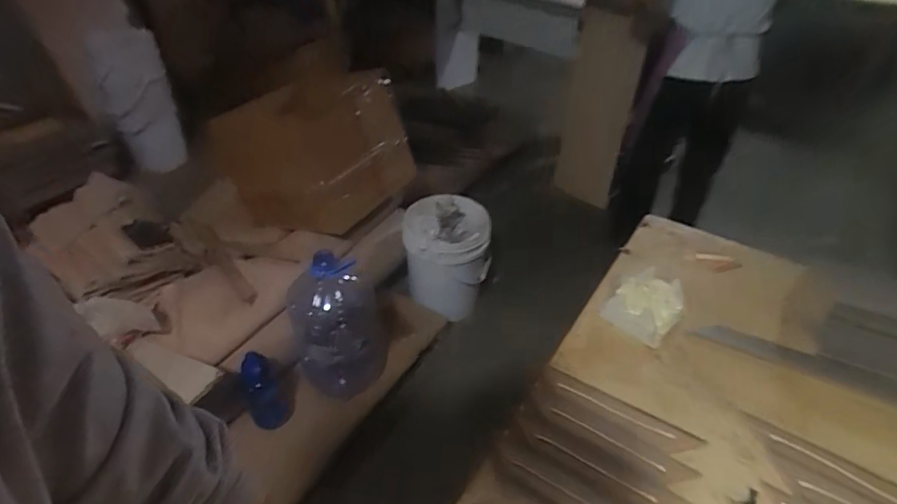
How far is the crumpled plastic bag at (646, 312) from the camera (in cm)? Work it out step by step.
Edges: (677, 279), (636, 339)
True size: about 11.3 cm
Apparent size = sqrt((677 - 636)^2 + (339 - 279)^2) = 73 px
Focal length: about 510 px
Depth = focal length * true size / apparent size = 510 * 11.3 / 73 = 78.9 cm
